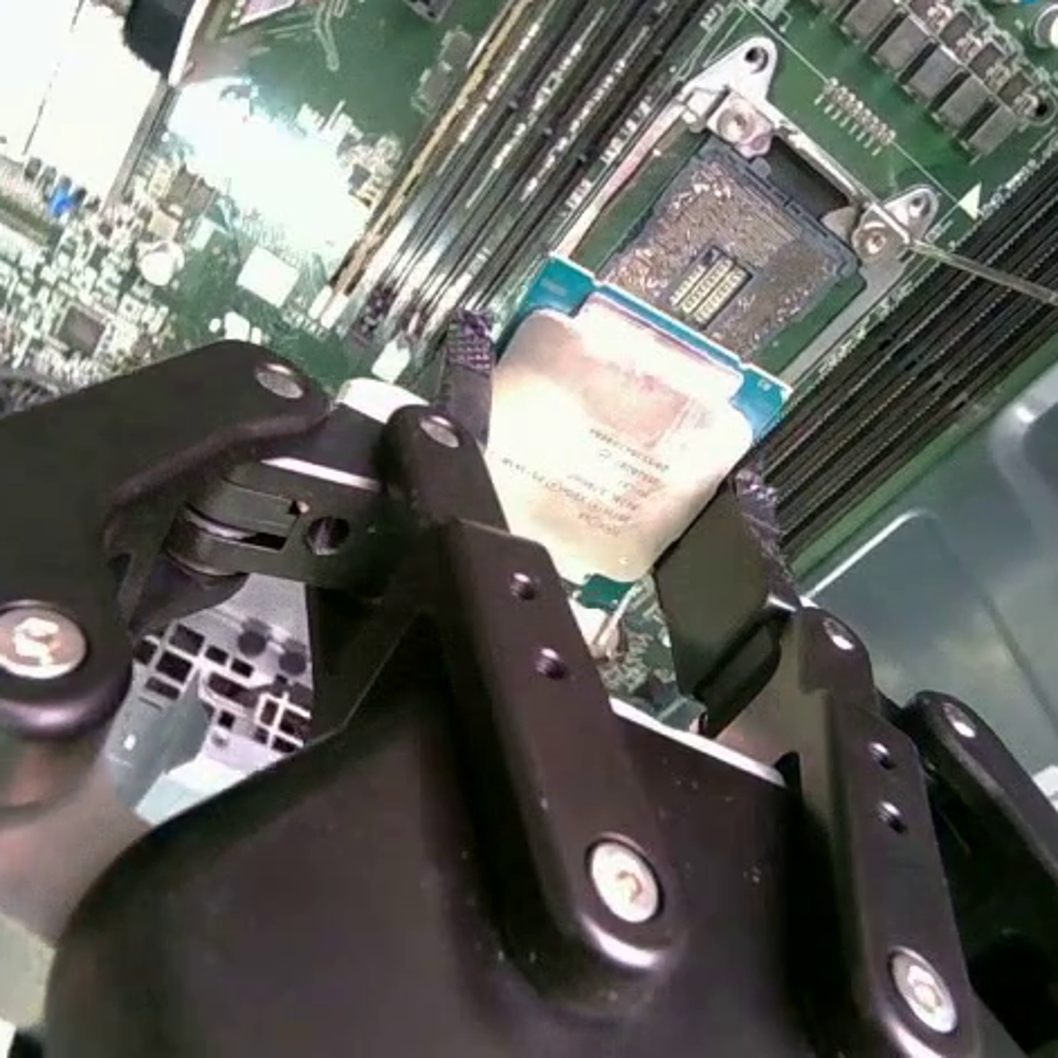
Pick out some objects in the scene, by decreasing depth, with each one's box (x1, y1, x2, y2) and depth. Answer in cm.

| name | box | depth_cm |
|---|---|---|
| white plastic connector | [371, 339, 413, 384] | 23.1 |
| metal CPU socket | [602, 146, 856, 357] | 22.5 |

